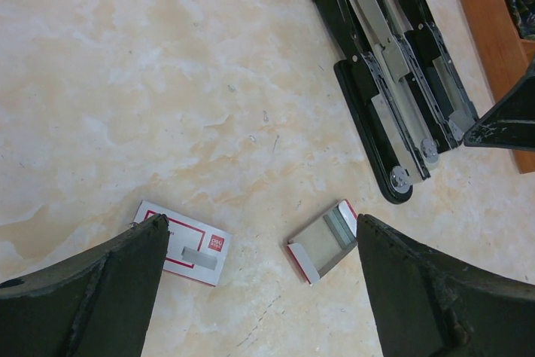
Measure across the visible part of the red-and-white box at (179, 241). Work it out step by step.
Physical span ≈ 3.7 cm
Edges: (168, 270), (188, 218)
Span in the image = √((188 − 168)² + (270 − 218)²) = 56 px
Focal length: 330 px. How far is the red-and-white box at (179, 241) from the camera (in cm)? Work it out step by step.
Depth = focal length × physical span ÷ span in the image = 330 × 3.7 ÷ 56 = 21.8 cm
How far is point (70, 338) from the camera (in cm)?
7.4
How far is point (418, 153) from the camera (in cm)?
31.4
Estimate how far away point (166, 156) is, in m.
0.242
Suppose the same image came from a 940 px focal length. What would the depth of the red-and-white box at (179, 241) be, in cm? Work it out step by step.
Depth = focal length × physical span ÷ span in the image = 940 × 3.7 ÷ 56 = 62.1 cm
